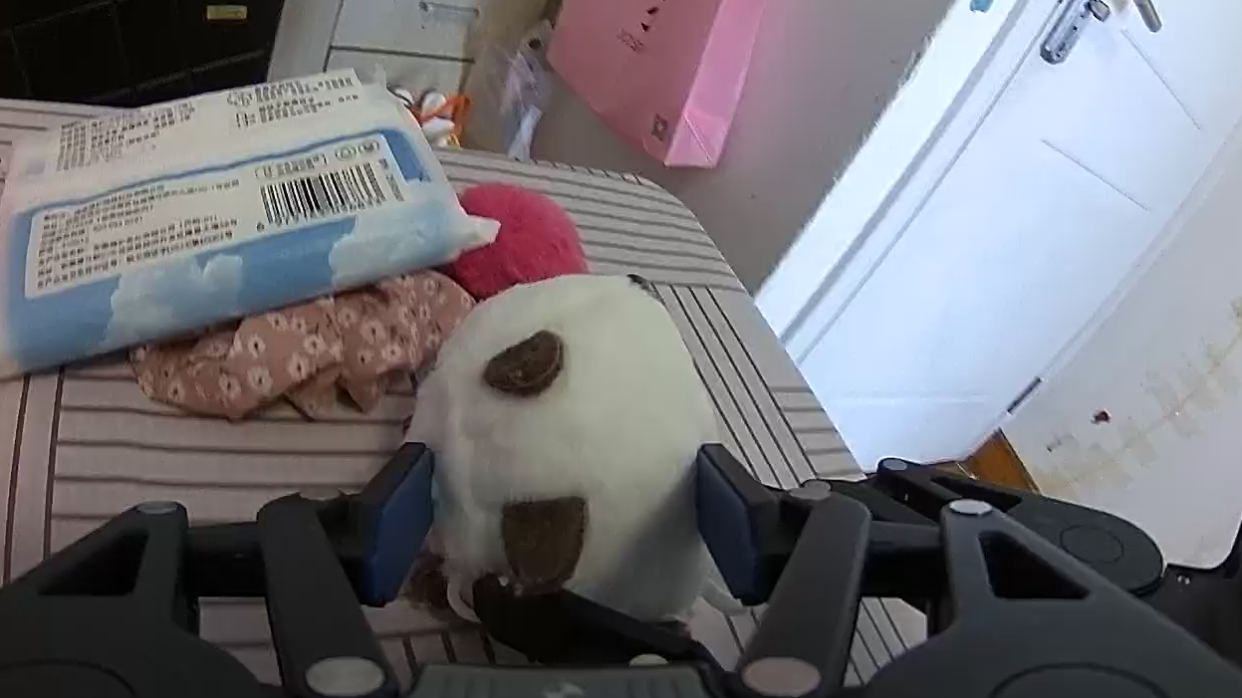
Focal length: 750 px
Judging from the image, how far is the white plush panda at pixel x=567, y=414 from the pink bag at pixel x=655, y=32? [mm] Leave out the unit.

779

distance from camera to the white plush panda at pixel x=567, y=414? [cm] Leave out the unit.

14.4

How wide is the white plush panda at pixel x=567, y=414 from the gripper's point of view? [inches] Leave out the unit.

2.4

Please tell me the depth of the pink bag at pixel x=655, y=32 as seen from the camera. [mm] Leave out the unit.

841

